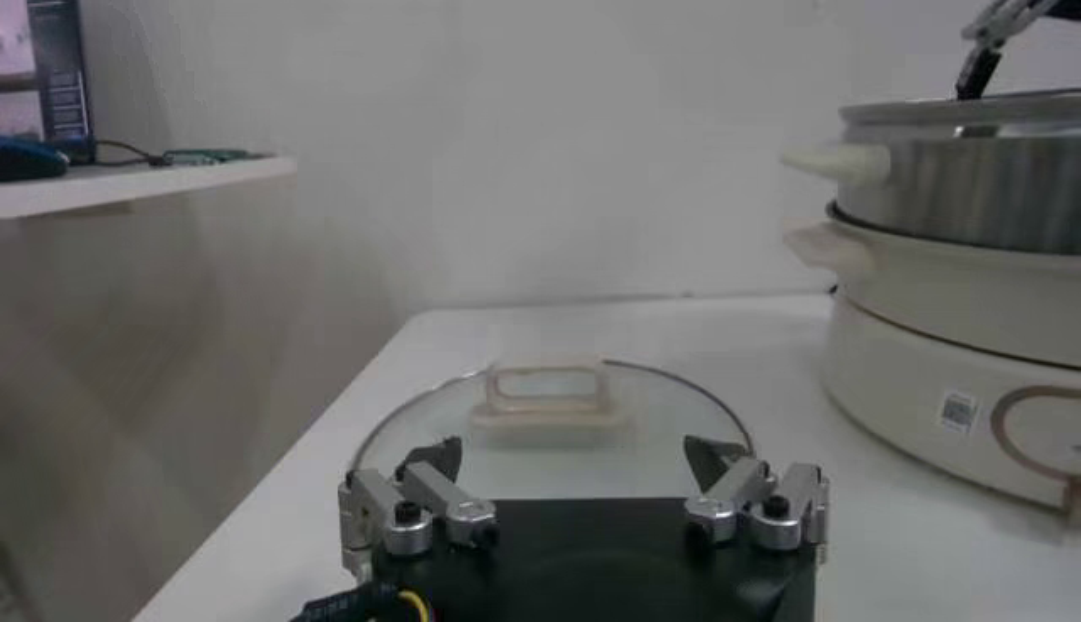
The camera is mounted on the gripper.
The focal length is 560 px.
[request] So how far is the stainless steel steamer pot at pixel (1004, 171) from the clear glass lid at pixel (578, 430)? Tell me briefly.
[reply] My estimate is 11.9 inches.
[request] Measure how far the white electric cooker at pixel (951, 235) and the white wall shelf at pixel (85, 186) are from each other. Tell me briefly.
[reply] I'd say 20.9 inches.
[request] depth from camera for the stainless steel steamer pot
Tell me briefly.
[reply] Maybe 10.8 inches.
